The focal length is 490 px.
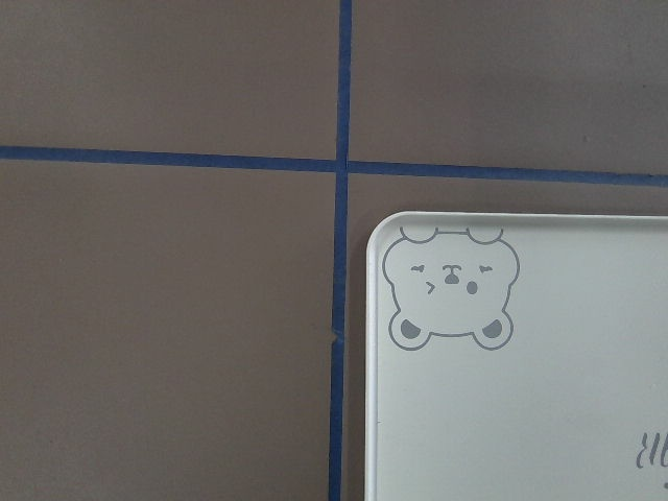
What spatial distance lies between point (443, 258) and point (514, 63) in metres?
0.175

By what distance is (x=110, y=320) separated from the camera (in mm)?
370

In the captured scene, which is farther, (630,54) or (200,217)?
(630,54)

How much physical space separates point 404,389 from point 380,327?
0.053 meters

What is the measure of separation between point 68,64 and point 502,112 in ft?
1.141

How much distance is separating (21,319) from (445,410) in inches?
13.13

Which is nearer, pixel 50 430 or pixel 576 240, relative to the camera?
pixel 50 430

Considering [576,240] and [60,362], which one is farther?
[576,240]

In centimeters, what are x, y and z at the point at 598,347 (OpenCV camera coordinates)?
(21.9, 7.8, 40.2)

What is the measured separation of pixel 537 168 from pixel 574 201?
0.043m

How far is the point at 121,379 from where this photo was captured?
369mm

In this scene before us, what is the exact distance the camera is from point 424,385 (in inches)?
15.26

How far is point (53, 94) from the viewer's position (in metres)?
0.372

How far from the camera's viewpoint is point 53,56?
0.373 m

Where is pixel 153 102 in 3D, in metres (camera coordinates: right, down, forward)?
(-0.141, -0.117, 0.379)

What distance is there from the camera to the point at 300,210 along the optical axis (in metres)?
0.386

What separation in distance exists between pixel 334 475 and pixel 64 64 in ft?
1.254

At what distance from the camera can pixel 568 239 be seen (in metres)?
0.404

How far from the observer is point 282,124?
1.270ft

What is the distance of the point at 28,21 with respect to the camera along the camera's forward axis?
37.2 cm

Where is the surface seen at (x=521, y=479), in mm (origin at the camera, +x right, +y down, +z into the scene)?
(151, 183, 391)
